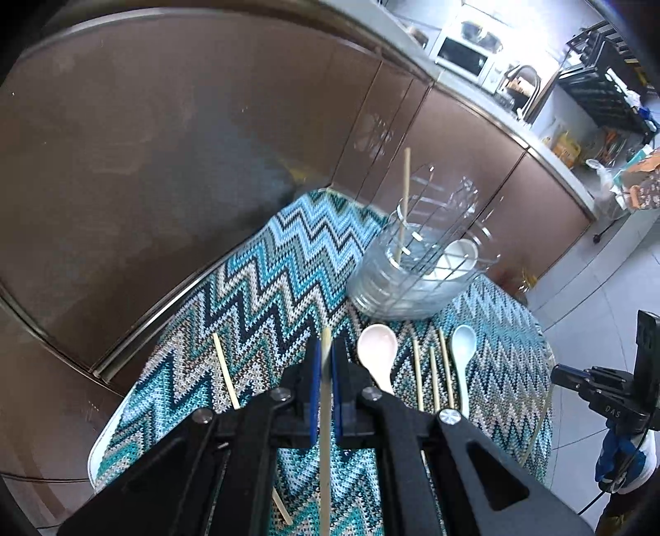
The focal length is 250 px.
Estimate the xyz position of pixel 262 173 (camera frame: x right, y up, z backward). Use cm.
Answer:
(-8.2, 13.3, -29.7)

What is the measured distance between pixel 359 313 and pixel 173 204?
0.24 metres

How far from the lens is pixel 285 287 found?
28.9 centimetres

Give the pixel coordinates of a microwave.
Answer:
(466, 54)

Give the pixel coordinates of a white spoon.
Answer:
[458, 256]

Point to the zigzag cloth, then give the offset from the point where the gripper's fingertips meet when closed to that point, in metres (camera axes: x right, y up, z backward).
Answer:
[268, 297], offset (-0.064, 0.013, -0.144)

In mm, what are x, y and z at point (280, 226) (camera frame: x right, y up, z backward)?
(-64, 71, -343)

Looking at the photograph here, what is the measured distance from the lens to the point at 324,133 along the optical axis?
361 millimetres

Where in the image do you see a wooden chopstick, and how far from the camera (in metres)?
(326, 433), 0.110 metres

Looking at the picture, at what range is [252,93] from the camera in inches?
7.28

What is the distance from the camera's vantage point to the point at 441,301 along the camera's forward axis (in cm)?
28.4

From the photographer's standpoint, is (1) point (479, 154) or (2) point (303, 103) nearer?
(2) point (303, 103)

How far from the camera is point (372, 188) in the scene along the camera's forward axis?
99.0 centimetres

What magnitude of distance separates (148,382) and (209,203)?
192 millimetres

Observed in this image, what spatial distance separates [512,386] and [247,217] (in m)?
0.48

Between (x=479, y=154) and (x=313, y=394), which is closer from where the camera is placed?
(x=313, y=394)

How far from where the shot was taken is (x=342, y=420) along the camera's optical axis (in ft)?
0.23

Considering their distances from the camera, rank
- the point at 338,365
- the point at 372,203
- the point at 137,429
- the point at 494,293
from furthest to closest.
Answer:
the point at 372,203 > the point at 494,293 > the point at 137,429 > the point at 338,365

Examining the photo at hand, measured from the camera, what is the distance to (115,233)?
15.1 cm

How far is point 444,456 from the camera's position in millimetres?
53

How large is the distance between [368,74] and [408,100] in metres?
0.39
